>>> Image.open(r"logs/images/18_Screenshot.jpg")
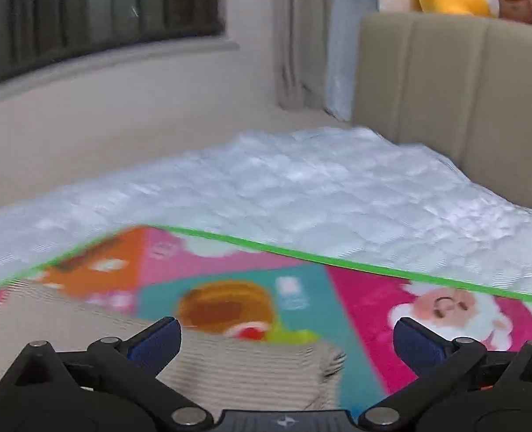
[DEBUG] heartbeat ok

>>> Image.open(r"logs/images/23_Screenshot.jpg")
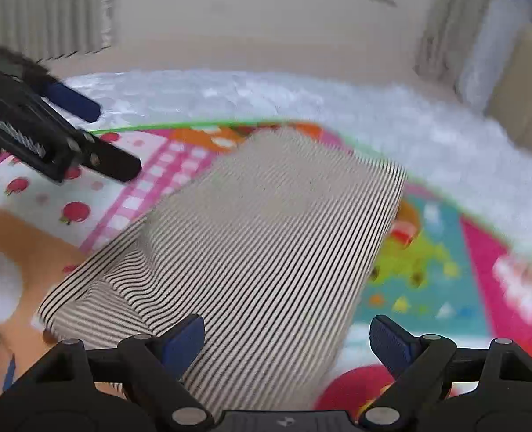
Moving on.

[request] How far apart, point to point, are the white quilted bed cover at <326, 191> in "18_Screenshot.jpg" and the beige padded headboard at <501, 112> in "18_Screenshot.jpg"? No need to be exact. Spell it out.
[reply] Thirty-seven centimetres.
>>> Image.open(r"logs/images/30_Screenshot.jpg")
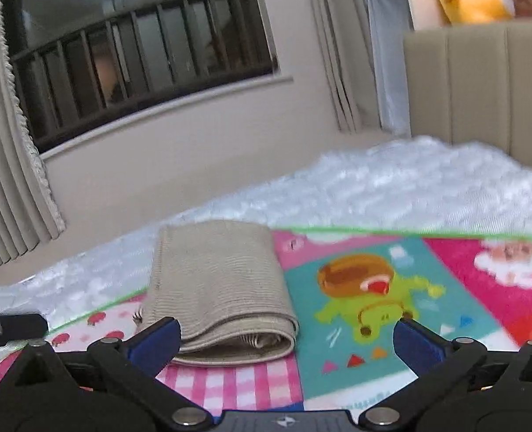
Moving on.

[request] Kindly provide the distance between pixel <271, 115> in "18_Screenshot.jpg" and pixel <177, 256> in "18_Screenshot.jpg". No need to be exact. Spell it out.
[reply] One hundred twenty-two centimetres.
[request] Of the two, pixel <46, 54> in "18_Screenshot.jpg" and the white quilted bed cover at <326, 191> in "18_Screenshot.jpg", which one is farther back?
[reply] Pixel <46, 54> in "18_Screenshot.jpg".
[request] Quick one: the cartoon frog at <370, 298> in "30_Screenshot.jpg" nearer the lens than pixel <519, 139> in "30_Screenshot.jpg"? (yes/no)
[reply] Yes.
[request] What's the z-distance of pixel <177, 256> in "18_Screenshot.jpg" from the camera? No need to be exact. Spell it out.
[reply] Thirty-five centimetres.
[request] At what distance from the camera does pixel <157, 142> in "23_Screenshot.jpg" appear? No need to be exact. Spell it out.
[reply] Thirty-nine centimetres.
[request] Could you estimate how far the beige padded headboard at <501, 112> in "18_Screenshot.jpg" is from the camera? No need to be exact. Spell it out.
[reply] Forty-six centimetres.
